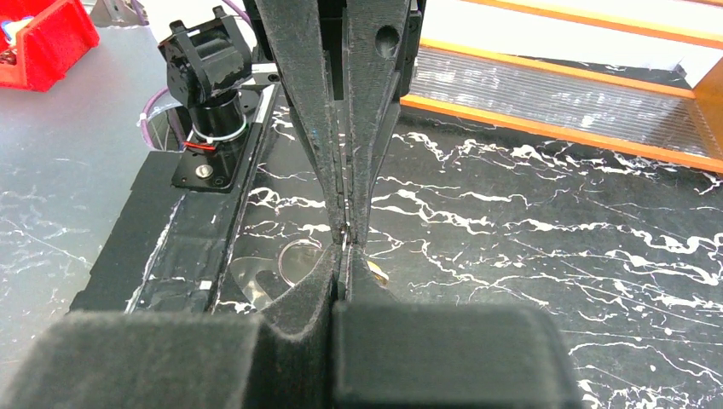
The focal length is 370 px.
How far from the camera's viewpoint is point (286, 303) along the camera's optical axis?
0.085m

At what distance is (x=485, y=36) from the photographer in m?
0.658

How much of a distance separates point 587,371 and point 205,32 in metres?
0.486

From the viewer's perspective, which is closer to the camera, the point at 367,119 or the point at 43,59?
the point at 367,119

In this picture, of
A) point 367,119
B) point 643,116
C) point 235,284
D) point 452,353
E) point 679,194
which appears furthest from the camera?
point 643,116

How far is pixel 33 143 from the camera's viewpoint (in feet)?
1.482

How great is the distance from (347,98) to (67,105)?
21.60 inches

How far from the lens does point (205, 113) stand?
423 mm

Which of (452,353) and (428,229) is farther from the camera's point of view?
(428,229)

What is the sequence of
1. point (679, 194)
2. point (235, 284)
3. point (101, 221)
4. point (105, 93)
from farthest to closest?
point (105, 93)
point (679, 194)
point (101, 221)
point (235, 284)

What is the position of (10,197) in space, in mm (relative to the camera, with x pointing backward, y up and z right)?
(-402, 12, -386)

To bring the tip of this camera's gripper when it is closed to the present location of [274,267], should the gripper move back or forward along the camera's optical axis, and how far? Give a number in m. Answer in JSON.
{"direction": "forward", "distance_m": 0.226}

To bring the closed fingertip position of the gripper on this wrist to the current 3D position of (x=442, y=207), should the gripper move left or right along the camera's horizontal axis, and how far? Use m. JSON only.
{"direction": "right", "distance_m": 0.104}

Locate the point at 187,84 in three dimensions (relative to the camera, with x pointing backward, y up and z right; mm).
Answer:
(-370, 125, -176)

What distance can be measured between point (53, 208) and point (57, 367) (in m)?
0.479

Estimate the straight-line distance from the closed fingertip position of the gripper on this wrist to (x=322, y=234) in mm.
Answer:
257

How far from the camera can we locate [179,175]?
430mm

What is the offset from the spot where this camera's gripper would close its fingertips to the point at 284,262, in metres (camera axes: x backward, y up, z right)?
(-0.230, -0.038, -0.072)

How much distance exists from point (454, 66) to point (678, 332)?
46.7 centimetres

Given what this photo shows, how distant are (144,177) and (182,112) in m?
0.123

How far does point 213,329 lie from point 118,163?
500 millimetres

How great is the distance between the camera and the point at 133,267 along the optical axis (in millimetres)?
360

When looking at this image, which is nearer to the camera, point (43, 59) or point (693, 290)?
point (693, 290)

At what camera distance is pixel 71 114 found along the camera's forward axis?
1.596 ft

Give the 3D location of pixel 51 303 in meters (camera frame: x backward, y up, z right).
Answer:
(-0.334, -0.087, -0.284)

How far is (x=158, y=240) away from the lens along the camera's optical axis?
380mm

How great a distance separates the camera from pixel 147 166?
441 millimetres
